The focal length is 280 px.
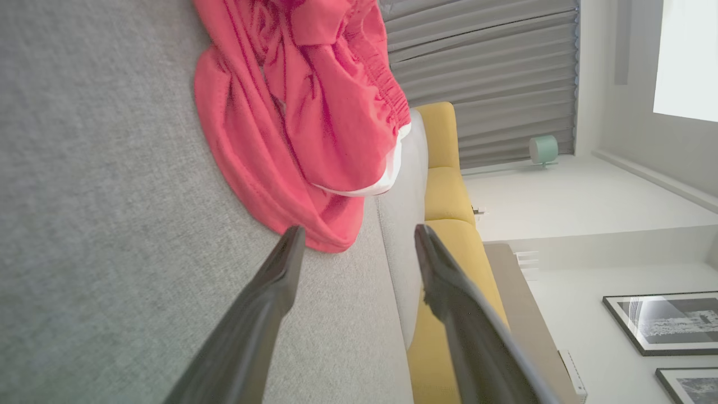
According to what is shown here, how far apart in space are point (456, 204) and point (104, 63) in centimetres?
196.2

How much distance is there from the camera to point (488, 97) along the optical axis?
10.909ft

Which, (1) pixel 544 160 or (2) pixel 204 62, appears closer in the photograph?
(2) pixel 204 62

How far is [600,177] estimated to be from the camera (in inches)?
102.75

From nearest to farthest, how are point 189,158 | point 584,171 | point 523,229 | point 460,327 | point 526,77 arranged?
point 460,327
point 189,158
point 523,229
point 584,171
point 526,77

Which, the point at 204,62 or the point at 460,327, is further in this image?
the point at 204,62

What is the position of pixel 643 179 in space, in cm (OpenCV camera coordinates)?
(257.7, -31.1, 236.4)

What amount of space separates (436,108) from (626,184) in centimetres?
184.7

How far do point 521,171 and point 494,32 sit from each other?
5.297ft

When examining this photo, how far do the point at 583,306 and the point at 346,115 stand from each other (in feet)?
6.735

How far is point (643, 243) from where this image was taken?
1.719 m

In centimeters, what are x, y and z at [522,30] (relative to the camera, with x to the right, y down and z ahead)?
(182.7, -205.3, 296.4)

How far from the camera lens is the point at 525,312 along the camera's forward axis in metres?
1.343

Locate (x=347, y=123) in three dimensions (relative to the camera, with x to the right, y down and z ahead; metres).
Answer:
(-0.007, -0.055, 0.167)

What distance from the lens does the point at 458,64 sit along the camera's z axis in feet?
10.652

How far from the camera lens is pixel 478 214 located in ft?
7.926

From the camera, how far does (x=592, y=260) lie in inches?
72.07

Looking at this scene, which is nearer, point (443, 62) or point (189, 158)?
point (189, 158)

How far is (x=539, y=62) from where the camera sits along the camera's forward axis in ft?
10.020

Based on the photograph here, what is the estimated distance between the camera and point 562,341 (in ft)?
4.628

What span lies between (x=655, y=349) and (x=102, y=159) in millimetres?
2034

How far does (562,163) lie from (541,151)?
0.503 meters

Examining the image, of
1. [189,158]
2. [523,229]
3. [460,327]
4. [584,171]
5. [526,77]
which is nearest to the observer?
[460,327]
